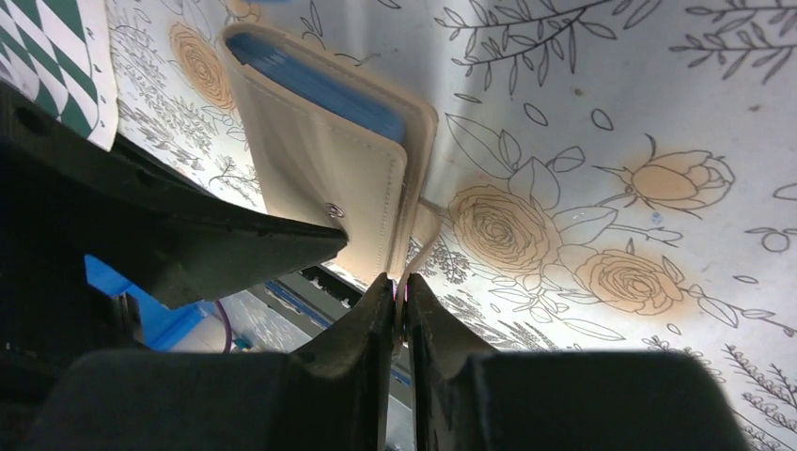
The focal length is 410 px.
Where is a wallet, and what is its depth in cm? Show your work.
Location: (338, 174)
Endpoints: (228, 73), (434, 221)
Size in pixels = sqrt((434 - 228)^2 + (221 - 73)^2) = 254 px
Actual size: about 9.1 cm
Distance from the camera = focal length * actual size / size in pixels = 410 * 9.1 / 254 = 14.7 cm
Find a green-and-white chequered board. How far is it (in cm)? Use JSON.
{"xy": [42, 32], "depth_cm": 26.0}
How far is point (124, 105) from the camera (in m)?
0.271
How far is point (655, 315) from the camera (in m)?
0.122
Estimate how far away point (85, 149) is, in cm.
11.0
